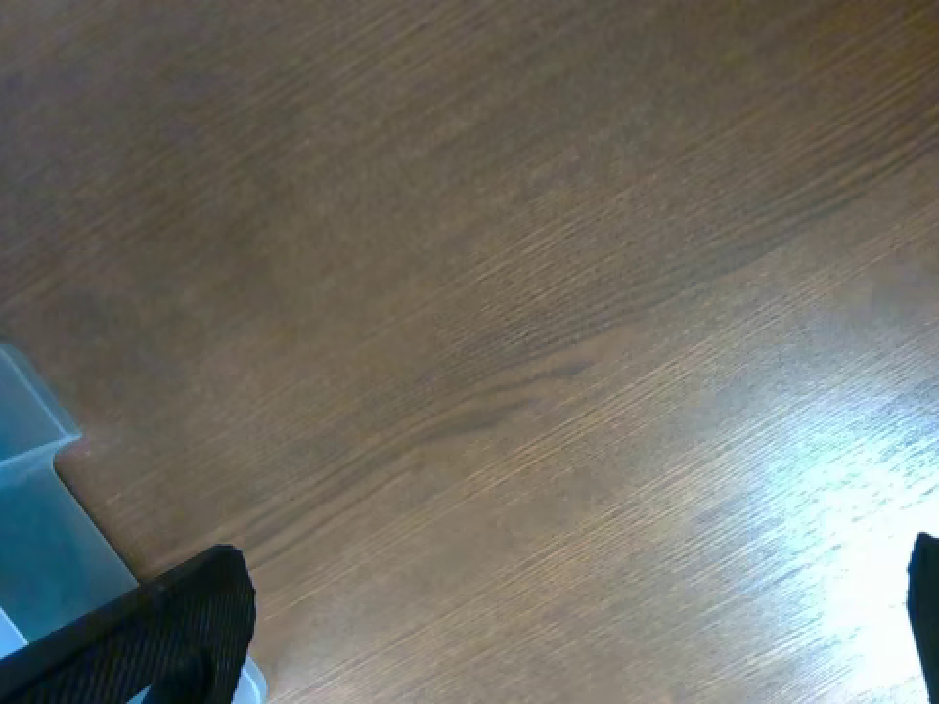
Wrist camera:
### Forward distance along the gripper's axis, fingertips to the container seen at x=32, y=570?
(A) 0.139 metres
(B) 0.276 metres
A

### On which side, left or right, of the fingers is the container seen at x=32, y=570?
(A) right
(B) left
B

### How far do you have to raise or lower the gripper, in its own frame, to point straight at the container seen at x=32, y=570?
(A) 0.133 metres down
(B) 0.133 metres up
A

